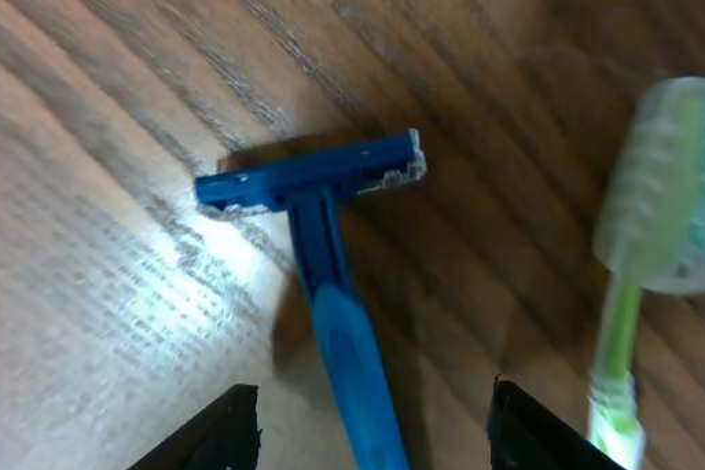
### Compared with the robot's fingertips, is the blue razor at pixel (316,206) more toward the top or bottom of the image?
top

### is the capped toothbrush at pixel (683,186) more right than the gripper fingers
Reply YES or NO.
YES

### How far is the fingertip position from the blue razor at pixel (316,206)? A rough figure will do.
~0.04 meters

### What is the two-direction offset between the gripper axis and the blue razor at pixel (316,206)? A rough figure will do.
left by 0.01 meters, then up by 0.04 meters

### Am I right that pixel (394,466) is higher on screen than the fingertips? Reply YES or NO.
NO

